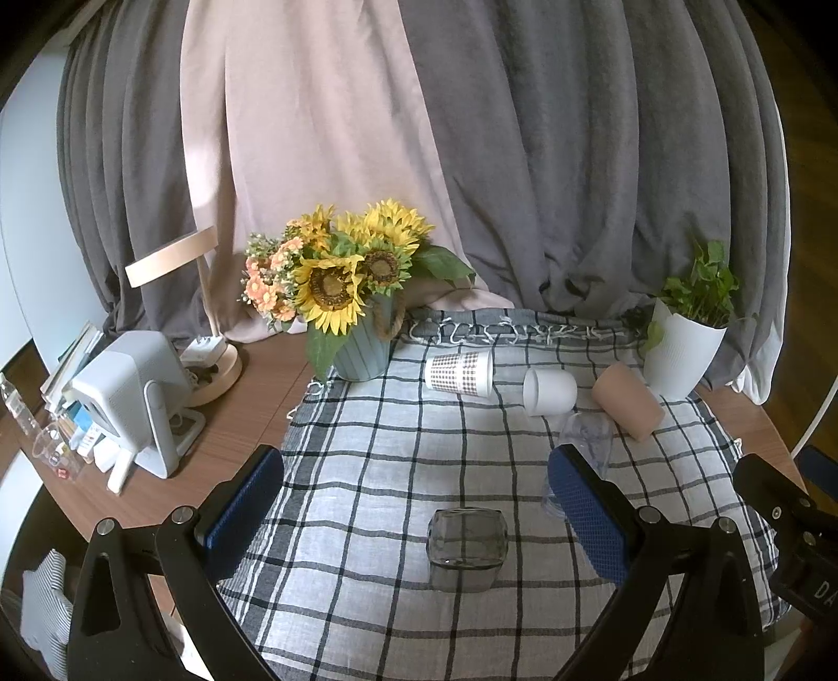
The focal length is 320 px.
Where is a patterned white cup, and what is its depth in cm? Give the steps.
Pixel: (466, 372)
Endpoints: (423, 374), (493, 374)
Span in the image = 493 − 423 = 70 px
Actual span ≈ 10.0 cm
Depth = focal length × actual span / span in the image = 320 × 10.0 / 70 = 45.7 cm
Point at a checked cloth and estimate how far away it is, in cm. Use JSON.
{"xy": [330, 594], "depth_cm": 24.3}
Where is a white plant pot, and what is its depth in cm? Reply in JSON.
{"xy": [679, 360], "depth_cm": 37.6}
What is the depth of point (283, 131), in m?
0.395
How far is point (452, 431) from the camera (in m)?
0.419
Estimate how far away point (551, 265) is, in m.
0.526
